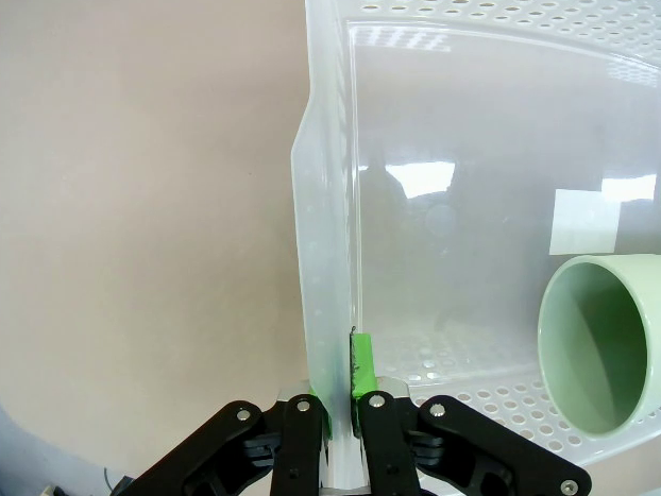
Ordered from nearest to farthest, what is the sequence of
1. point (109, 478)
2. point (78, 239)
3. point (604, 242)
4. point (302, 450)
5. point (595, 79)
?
1. point (302, 450)
2. point (595, 79)
3. point (604, 242)
4. point (78, 239)
5. point (109, 478)

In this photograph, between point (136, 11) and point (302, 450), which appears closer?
point (302, 450)

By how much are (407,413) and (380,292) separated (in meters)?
0.118

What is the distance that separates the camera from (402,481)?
0.074 meters

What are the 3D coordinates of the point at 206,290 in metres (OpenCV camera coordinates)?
(-0.080, 0.027, 0.240)

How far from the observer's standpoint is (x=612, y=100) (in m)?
0.169

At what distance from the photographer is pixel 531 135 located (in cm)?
18.1

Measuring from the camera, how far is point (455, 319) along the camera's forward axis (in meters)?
0.219

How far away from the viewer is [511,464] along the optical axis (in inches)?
2.84

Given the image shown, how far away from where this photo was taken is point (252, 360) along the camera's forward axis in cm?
25.2

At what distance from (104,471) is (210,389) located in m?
0.239

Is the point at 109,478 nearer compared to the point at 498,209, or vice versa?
the point at 498,209

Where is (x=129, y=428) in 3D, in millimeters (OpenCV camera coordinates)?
(-189, 168, 299)

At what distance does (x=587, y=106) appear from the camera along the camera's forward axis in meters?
0.172

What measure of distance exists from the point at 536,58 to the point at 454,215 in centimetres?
9.9

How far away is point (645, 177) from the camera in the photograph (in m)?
0.180

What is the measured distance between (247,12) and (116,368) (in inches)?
11.06

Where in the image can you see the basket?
(323, 207)
